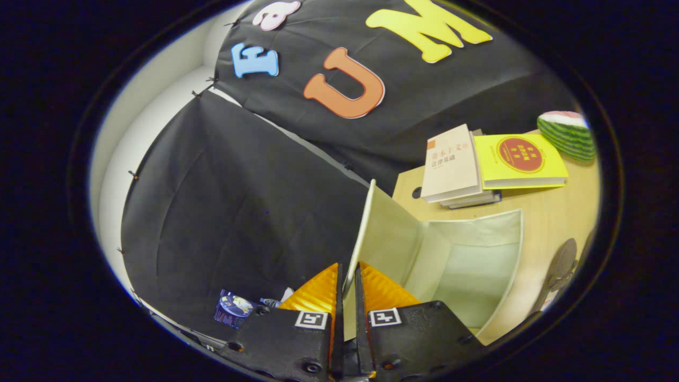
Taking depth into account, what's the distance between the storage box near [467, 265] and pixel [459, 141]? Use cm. ~40.5 centimeters
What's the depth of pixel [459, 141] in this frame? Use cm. Close to 40.9 centimeters.
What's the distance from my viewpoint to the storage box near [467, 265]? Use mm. Estimated at 281 millimeters.
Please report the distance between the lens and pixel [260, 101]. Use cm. Depth: 75.0 centimeters.
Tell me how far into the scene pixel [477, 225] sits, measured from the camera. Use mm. It's roughly 227 millimeters from the lens.
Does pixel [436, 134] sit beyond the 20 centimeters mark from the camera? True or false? True.
